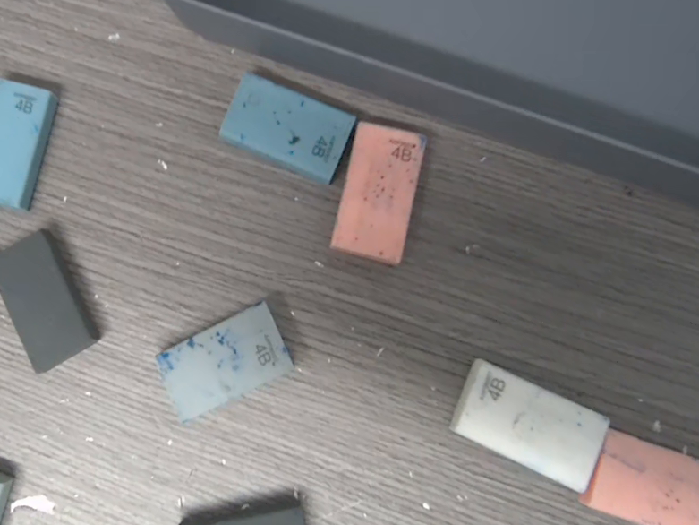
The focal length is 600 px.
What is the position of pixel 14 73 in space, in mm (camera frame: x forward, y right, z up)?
(221, -135, 71)

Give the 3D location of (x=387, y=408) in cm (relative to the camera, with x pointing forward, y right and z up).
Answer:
(22.0, 1.1, -4.8)

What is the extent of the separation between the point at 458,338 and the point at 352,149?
0.244 ft

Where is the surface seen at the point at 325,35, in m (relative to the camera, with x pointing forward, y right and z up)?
(0.230, -0.011, 0.081)

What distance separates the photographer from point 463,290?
0.744 ft

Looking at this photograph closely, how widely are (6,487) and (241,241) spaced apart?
0.393 ft

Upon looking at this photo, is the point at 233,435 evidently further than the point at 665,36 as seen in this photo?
No

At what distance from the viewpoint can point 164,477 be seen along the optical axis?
0.212 m

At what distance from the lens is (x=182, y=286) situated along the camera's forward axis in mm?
219

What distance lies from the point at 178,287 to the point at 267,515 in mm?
81

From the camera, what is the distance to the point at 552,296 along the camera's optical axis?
0.752 feet

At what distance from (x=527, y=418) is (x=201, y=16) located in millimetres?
166

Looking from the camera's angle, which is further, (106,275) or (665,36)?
(665,36)

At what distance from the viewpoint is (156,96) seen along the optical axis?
22.5 cm

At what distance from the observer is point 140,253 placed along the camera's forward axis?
21.9cm

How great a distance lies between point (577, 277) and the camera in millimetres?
230

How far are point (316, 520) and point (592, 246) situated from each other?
0.133 metres

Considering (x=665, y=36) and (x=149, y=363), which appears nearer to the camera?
(x=149, y=363)

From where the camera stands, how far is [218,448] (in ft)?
0.702

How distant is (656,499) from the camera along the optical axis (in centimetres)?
21.5

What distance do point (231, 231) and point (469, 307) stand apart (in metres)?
0.090
